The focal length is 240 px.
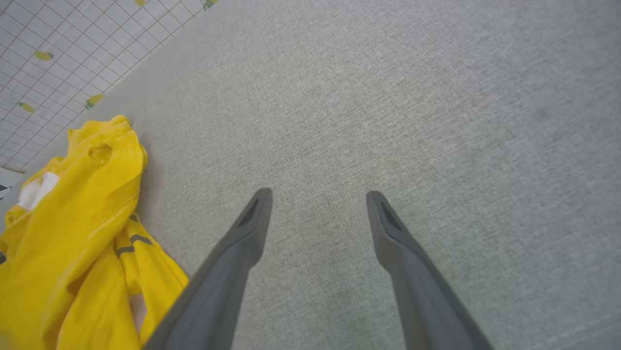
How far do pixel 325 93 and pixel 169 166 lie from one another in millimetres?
144

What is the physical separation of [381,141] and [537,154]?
0.069m

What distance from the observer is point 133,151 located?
200 millimetres

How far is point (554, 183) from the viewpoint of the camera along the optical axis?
9.9cm

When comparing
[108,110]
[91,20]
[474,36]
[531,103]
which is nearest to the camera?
[531,103]

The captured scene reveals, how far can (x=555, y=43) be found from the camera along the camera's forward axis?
0.117 m

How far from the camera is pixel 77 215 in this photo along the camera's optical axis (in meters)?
0.179

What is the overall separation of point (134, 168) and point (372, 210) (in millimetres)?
193

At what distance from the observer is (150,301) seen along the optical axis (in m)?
0.143

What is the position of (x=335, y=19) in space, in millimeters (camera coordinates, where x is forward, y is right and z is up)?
(190, 19, 123)

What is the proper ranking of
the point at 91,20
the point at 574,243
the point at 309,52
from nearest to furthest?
the point at 574,243 → the point at 309,52 → the point at 91,20

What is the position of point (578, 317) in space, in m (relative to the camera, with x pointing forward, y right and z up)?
(0.083, 0.099, -0.053)

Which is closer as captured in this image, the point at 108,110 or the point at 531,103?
the point at 531,103

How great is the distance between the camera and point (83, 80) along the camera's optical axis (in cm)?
78.1

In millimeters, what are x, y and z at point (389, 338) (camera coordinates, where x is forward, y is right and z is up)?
(109, 36, -75)

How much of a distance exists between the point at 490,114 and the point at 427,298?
10.3 cm

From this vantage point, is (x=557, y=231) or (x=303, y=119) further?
(x=303, y=119)

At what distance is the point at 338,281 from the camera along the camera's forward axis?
0.405ft

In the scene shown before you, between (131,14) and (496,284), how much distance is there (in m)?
1.000

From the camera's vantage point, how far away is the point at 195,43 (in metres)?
0.284

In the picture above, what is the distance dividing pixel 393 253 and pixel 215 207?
5.00 inches

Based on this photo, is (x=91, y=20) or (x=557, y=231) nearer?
(x=557, y=231)

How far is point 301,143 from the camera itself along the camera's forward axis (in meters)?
0.156
